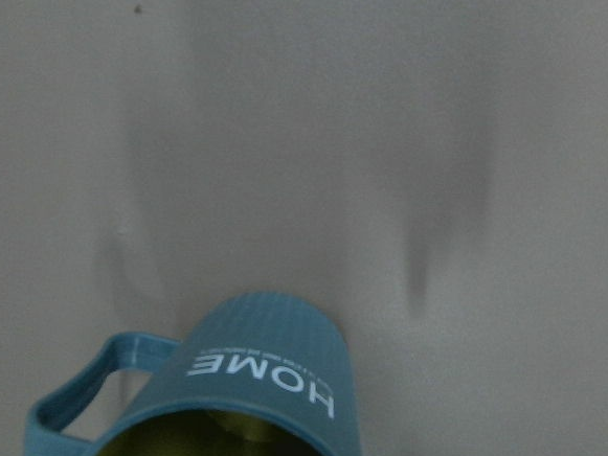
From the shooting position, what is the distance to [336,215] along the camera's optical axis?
20.6 cm

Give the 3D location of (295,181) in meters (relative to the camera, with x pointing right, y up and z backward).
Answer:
(-0.004, 0.020, -0.205)

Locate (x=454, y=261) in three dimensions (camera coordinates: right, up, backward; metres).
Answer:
(0.064, -0.015, -0.206)

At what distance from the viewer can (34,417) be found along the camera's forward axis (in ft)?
0.479

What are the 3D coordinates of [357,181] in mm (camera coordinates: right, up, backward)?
(22, 20, -203)

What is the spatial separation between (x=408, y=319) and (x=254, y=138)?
0.103 meters

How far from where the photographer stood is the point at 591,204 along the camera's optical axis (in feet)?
0.647

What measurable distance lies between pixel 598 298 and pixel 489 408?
6.8 centimetres

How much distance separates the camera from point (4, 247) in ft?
0.724

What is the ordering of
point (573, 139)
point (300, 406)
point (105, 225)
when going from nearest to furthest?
point (300, 406)
point (573, 139)
point (105, 225)

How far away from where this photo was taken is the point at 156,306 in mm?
220

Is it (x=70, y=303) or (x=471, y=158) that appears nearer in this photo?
(x=471, y=158)

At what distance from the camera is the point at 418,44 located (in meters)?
0.190

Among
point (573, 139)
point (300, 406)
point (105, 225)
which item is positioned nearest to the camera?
point (300, 406)

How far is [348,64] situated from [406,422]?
0.525ft

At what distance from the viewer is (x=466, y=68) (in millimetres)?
191

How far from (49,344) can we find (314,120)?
0.527 ft

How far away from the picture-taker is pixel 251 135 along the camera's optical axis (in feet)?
0.664

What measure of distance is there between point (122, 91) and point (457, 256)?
0.157m

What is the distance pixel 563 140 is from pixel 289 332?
13.3 centimetres

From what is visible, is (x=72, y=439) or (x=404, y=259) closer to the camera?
(x=72, y=439)

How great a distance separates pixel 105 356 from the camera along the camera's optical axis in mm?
189

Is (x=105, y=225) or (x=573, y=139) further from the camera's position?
(x=105, y=225)
